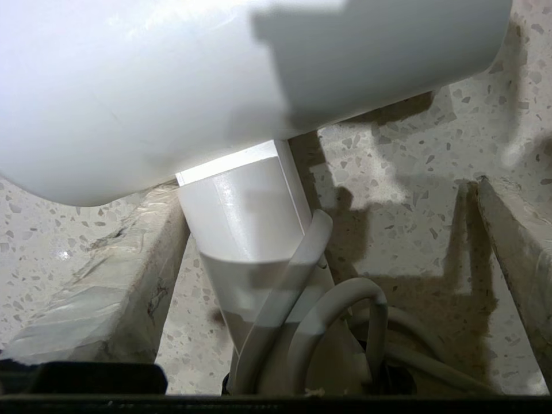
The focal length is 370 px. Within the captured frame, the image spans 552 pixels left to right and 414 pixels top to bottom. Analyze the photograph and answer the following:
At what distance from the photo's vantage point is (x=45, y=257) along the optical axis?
179 millimetres

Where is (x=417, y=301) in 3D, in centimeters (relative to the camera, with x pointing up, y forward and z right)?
(-3.9, 15.0, 5.9)

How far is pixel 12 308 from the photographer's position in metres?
0.189

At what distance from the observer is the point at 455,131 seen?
13.3cm

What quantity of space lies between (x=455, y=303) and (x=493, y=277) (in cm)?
1.9

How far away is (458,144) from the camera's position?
133mm

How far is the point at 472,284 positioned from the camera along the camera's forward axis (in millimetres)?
145

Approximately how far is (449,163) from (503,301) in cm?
6.2

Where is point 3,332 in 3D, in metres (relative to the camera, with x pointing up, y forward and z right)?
(-0.062, 0.194, -0.133)

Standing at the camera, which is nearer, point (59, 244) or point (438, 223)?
point (438, 223)

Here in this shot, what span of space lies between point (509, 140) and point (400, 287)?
7.0 cm

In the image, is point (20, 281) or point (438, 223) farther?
point (20, 281)

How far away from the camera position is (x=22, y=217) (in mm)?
176

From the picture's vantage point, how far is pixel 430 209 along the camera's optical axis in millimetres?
141

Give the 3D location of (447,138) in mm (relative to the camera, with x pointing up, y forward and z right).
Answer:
(26, 134, 64)

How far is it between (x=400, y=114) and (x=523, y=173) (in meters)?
0.052

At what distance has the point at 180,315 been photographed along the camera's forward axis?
0.550 feet

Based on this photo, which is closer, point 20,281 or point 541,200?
point 541,200

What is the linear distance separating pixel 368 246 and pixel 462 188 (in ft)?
0.140

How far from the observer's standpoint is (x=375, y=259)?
0.490ft

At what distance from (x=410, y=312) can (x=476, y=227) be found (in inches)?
1.74
